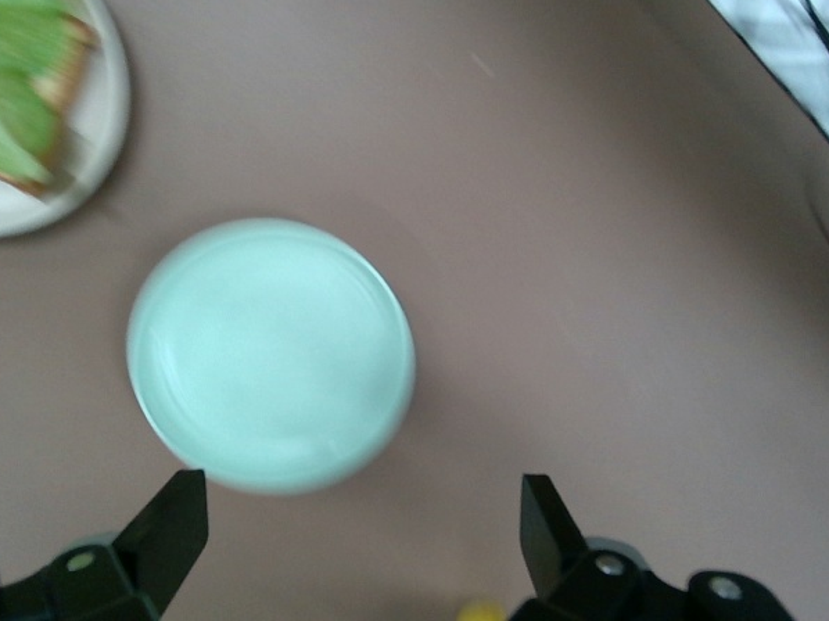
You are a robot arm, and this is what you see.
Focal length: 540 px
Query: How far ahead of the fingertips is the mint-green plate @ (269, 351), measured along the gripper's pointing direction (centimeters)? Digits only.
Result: 24.5
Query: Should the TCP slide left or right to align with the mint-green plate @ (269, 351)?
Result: left
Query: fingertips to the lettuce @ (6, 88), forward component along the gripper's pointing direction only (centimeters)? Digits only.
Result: 18.3
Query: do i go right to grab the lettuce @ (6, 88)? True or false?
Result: False
